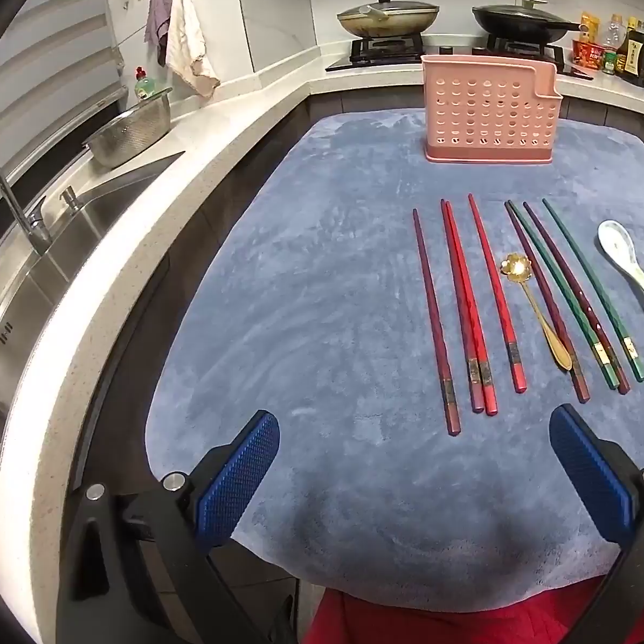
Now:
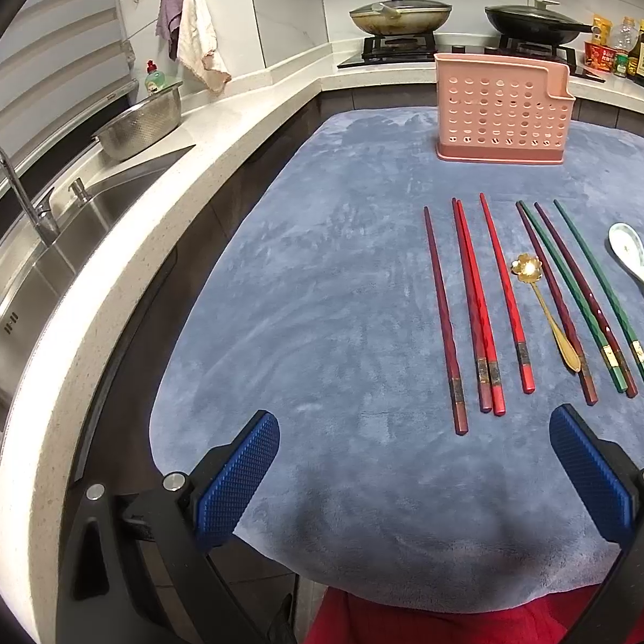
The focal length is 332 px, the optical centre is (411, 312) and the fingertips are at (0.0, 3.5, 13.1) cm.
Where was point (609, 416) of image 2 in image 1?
[602, 413]
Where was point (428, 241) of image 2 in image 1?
[417, 243]
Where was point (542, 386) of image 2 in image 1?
[535, 384]
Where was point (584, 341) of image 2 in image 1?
[575, 339]
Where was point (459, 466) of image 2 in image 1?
[454, 466]
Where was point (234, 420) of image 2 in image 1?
[232, 423]
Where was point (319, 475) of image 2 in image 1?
[316, 477]
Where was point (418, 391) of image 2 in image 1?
[411, 392]
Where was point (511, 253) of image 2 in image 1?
[500, 253]
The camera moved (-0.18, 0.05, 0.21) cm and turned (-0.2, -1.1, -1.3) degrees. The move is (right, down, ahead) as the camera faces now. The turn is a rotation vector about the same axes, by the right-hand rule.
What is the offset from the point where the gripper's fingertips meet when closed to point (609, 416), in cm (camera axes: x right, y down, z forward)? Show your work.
Same point in image 1: (602, 413)
Lens distortion: too large to triangulate
Estimated depth: about 20.1 cm
Right of the camera: about 14.4 cm
Down from the camera: about 7.6 cm
Offset = (right, down, depth) - fingertips = (14.4, 7.6, 20.1) - (0.0, 3.5, 13.1) = (14.4, 4.1, 7.0) cm
Between the fingers? no
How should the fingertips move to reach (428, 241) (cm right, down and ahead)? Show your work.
Same point in image 1: (417, 243)
Lens distortion: small
With the camera's turn undone = (417, 243) rotated by (0.2, 1.1, 1.3) degrees = (425, 242)
Disparity in x = 425 - 428 = -3 px, too small to triangulate
Estimated depth: about 31.6 cm
Right of the camera = (x - centre x) * depth / focal length = (428 - 411) * 31.6 / 332 = 1.6 cm
Down from the camera = (y - centre y) * depth / focal length = (241 - 312) * 31.6 / 332 = -6.8 cm
Offset = (right, down, depth) - fingertips = (1.6, -6.8, 31.6) - (0.0, 3.5, 13.1) = (1.6, -10.3, 18.5) cm
Between the fingers? no
